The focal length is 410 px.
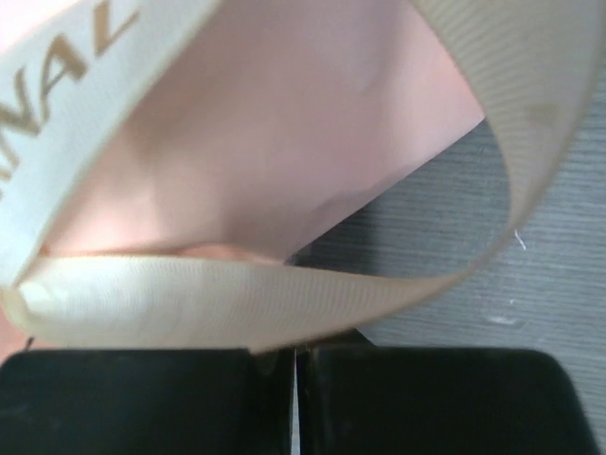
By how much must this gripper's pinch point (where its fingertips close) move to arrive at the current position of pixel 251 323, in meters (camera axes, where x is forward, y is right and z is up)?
(-0.071, -0.007, 0.002)

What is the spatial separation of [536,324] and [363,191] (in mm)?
77

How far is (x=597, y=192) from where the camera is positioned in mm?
127

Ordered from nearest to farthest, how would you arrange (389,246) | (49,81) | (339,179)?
(49,81) → (339,179) → (389,246)

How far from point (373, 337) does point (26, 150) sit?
0.123 metres

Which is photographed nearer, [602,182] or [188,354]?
[188,354]

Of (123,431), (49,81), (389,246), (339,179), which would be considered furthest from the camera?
(389,246)

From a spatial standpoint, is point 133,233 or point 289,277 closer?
point 289,277

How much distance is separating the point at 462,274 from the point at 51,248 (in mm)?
121

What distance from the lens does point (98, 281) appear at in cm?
8.6

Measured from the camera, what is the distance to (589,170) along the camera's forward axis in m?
0.126

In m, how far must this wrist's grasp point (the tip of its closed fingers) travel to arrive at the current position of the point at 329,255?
0.016

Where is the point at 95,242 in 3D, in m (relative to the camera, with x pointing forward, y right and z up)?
(0.094, -0.048, -0.003)

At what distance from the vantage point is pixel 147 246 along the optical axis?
0.101 metres

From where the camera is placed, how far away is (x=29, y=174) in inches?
3.21

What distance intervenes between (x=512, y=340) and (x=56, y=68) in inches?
6.04

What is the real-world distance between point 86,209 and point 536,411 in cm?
9.1

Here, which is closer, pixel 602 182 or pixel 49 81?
pixel 49 81

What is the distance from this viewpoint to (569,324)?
13.7 cm

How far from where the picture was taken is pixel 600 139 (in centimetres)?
12.3

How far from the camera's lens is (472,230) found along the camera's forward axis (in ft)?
0.449

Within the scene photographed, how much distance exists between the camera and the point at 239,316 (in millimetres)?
78

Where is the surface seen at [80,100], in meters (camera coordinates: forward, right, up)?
(0.076, -0.041, 0.023)

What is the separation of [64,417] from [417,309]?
0.131m

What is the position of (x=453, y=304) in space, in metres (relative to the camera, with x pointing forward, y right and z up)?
(0.144, 0.053, -0.027)

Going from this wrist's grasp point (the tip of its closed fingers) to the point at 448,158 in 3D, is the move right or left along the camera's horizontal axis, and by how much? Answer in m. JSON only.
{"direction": "right", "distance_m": 0.050}
